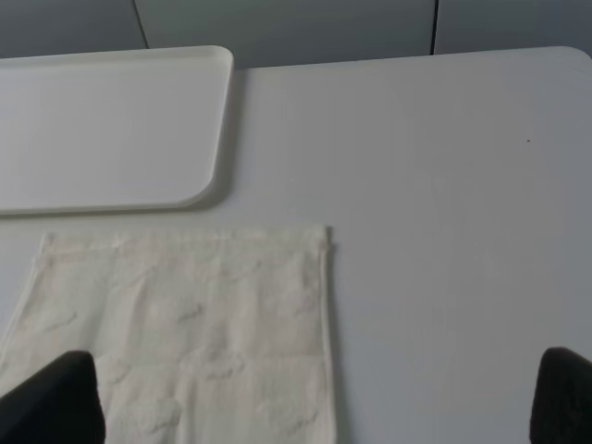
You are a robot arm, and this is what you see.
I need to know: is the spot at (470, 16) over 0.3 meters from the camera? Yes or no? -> yes
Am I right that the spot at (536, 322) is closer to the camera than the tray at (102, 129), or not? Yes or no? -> yes
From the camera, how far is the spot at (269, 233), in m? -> The depth is 0.472 meters.
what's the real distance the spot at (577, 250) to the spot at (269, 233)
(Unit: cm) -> It comes to 24.4 centimeters.
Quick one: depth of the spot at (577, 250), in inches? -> Its depth is about 17.5 inches.
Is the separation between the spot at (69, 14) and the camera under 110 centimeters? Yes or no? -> yes
